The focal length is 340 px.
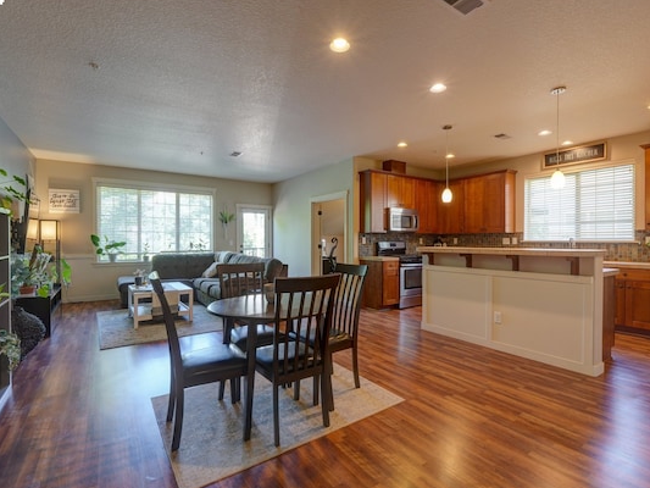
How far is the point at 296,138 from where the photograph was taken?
4.96 meters

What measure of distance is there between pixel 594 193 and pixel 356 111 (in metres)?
4.00

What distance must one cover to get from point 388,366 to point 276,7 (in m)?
3.02

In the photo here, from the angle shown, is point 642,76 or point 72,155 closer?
point 642,76

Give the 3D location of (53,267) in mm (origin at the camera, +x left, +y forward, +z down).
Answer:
(4689, 6098, 416)

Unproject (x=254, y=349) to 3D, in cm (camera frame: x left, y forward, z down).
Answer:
(43, 210, 65)

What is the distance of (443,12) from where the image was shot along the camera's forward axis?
2.18 m

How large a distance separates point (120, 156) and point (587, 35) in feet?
22.1

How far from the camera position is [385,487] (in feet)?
5.48

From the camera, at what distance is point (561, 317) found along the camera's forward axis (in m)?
3.15

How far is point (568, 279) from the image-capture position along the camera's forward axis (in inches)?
122

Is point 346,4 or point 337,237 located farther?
point 337,237

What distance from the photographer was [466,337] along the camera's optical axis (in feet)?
13.0

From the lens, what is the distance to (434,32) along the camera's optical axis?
7.82 feet

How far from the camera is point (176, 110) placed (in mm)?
3955

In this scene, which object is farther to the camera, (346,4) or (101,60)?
(101,60)

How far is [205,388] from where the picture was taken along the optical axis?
2874mm

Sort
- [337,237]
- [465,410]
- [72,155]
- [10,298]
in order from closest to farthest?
[465,410]
[10,298]
[72,155]
[337,237]

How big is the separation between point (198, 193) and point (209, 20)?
19.9ft

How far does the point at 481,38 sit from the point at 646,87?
81.4 inches

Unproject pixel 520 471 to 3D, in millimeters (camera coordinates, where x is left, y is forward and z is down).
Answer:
(-1041, 1751, 1211)

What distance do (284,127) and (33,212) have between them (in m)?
4.68

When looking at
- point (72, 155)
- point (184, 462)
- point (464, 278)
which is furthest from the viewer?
point (72, 155)
